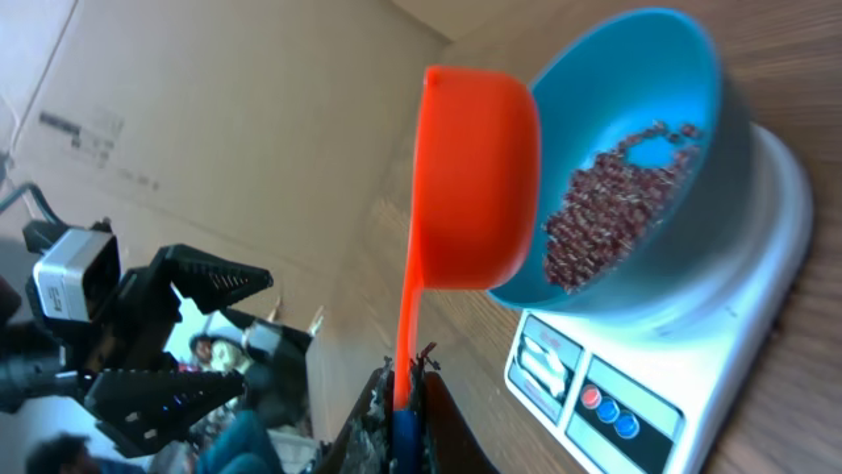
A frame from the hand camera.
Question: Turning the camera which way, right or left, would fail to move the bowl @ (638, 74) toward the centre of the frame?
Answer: left

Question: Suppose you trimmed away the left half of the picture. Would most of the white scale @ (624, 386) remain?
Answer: yes

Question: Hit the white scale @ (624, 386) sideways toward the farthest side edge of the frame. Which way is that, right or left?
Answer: left

